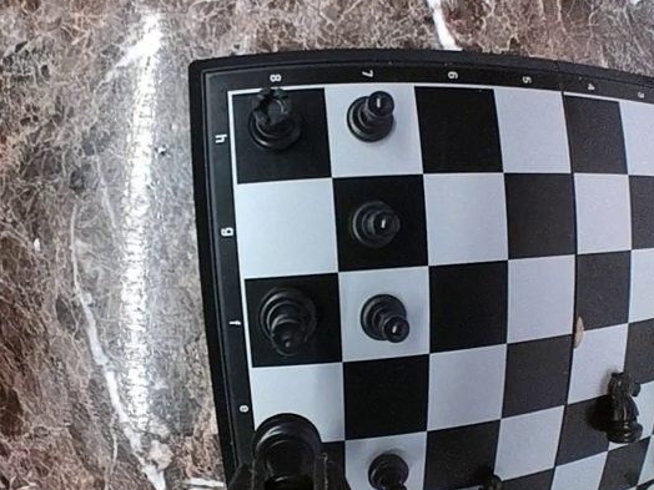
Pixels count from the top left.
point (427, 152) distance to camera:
144 mm
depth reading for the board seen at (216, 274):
140 mm
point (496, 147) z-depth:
146 mm
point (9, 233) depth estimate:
148 mm
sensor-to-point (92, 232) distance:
151 mm
